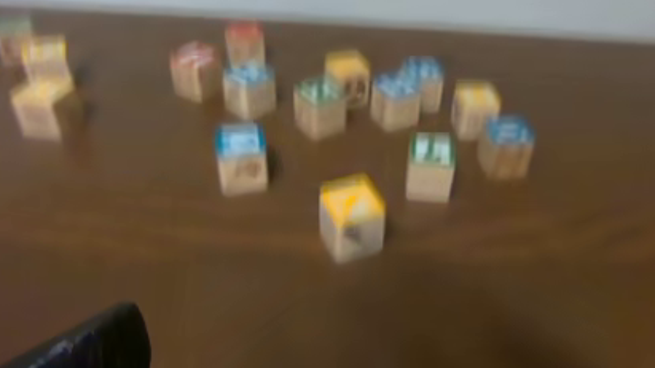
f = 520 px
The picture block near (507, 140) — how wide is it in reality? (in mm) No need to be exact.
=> ~39 mm.
